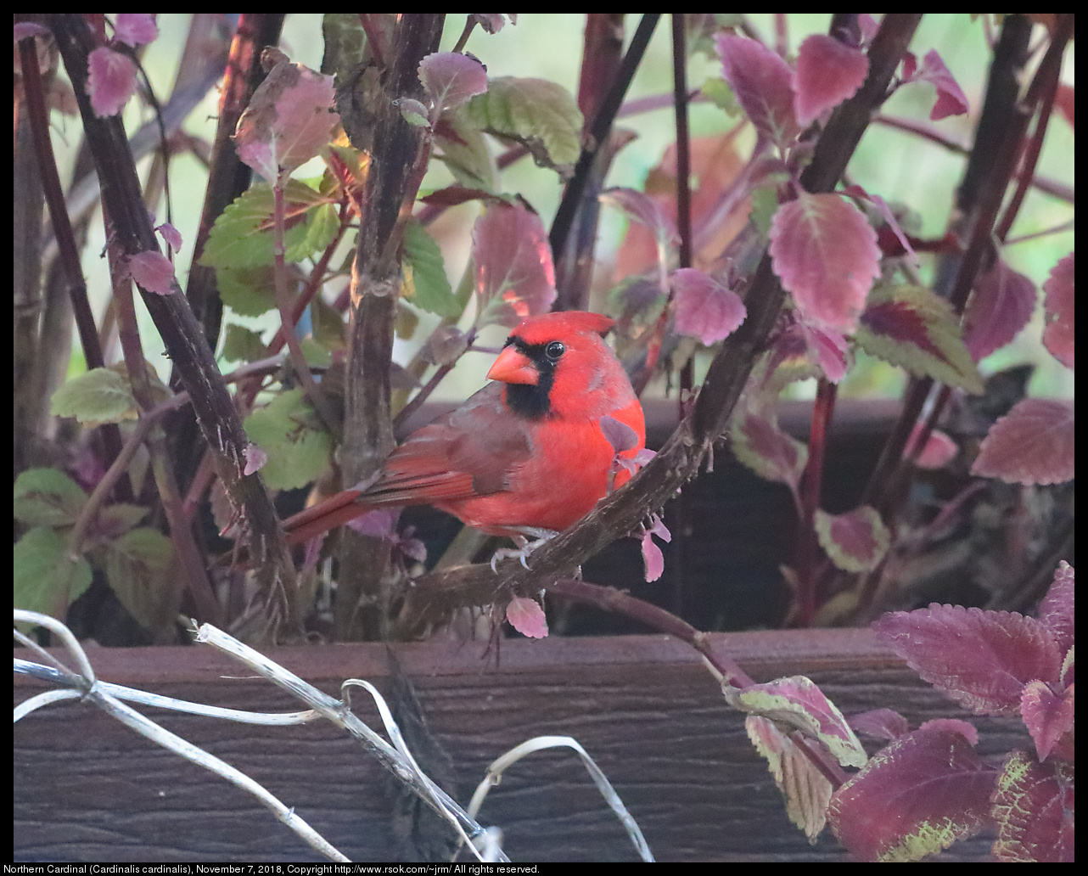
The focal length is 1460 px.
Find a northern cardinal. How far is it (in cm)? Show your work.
Pixel: (510, 439)
Endpoints: (292, 543), (625, 377)
Size in the image = √((625 − 292)² + (543 − 377)²) = 372 px
True size ≈ 20.9 cm
Distance from the camera = focal length × true size / size in the image = 1460 × 20.9 / 372 = 82.0 cm
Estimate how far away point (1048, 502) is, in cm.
99.1
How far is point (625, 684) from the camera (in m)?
0.781
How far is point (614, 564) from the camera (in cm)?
100.9
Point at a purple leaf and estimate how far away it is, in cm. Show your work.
Pixel: (973, 653)
Endpoints: (872, 627), (1057, 672)
Size in the image = √((1057 − 872)² + (672 − 627)²) = 190 px
True size ≈ 8.7 cm
Distance from the camera = focal length × true size / size in the image = 1460 × 8.7 / 190 = 66.9 cm
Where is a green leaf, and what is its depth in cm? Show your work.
Pixel: (801, 714)
Endpoints: (724, 686), (867, 755)
Size in the image = √((867 − 724)² + (755 − 686)²) = 159 px
True size ≈ 7.3 cm
Distance from the camera = focal length × true size / size in the image = 1460 × 7.3 / 159 = 67.0 cm
